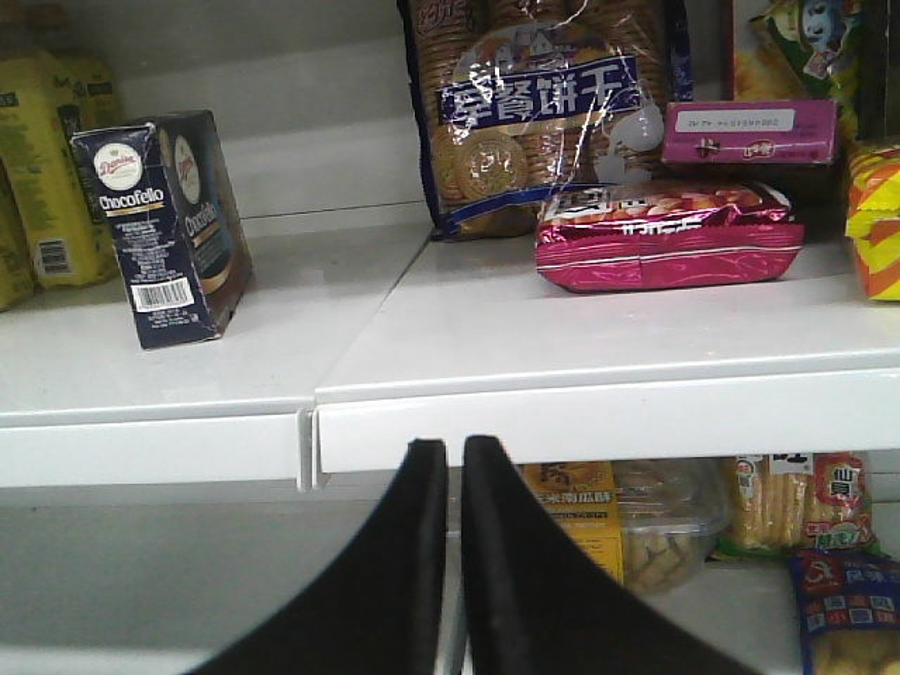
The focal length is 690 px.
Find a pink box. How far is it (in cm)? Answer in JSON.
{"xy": [708, 132], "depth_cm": 38.9}
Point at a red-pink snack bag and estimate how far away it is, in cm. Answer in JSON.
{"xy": [657, 232], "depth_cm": 33.7}
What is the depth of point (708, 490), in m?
0.549
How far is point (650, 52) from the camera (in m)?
0.480
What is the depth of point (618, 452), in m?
0.265
